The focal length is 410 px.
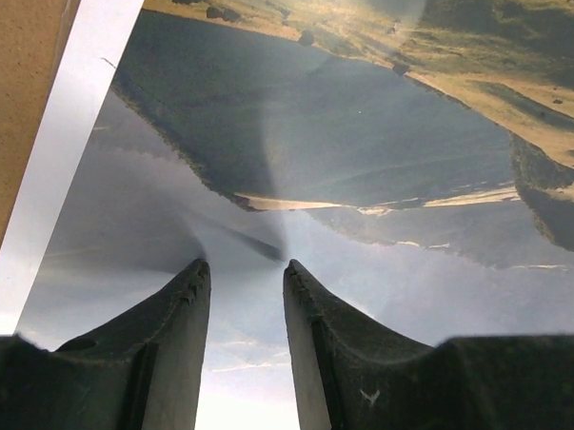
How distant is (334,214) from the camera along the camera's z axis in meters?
0.149

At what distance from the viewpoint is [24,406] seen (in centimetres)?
3.4

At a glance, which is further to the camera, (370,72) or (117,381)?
(370,72)

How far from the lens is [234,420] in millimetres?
219

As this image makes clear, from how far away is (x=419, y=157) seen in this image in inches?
5.62

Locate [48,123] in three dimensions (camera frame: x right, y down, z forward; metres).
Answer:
(-0.063, -0.024, 0.103)

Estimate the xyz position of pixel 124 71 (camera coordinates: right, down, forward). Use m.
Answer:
(-0.041, -0.036, 0.100)

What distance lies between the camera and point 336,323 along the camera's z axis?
0.088 metres

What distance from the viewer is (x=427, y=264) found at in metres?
0.181

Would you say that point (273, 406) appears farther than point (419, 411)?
Yes

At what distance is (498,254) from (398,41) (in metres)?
0.118

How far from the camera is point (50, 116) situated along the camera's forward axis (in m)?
0.102

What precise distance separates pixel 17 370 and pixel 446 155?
141 millimetres

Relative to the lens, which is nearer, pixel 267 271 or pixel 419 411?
pixel 419 411

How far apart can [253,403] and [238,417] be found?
0.040 ft

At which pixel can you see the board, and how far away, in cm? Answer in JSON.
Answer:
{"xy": [7, 129], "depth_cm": 10.1}

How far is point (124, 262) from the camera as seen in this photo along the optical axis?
0.137 metres

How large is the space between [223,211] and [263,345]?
0.262ft
